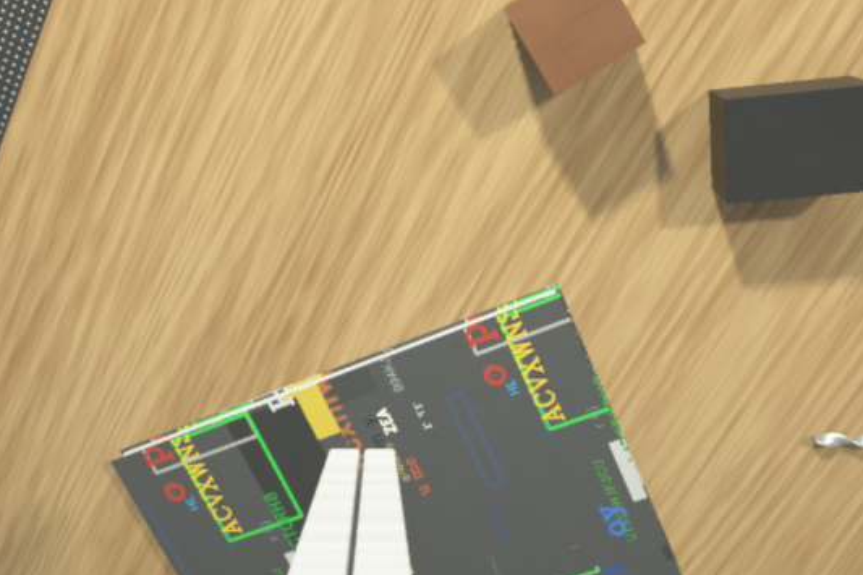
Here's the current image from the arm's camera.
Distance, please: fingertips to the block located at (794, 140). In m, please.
0.200
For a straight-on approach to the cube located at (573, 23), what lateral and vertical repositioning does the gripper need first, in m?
0.056 to the right and 0.035 up
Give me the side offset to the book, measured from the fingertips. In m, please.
0.027 to the right
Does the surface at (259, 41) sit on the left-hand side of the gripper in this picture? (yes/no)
Yes.
